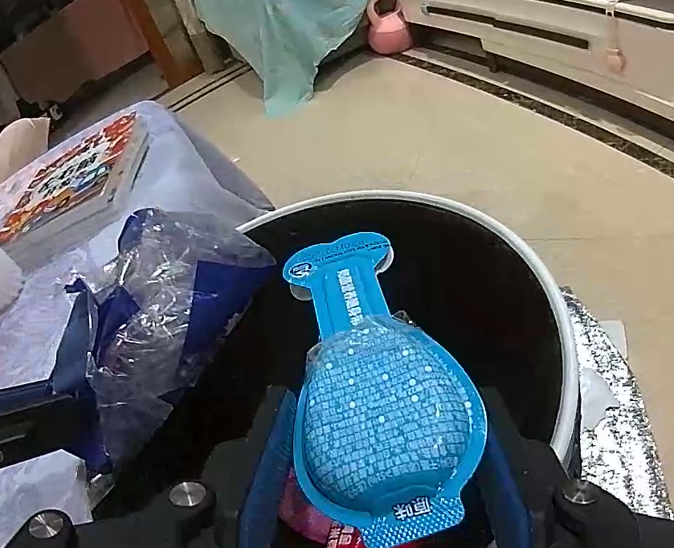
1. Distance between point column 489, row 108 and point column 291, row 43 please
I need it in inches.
30.8 in
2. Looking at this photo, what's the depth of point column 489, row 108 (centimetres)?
126.1 cm
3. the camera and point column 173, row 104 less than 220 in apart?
Yep
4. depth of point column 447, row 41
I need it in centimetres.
161.7 cm
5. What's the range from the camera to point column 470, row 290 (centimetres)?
21.3 cm
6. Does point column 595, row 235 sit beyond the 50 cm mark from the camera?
Yep
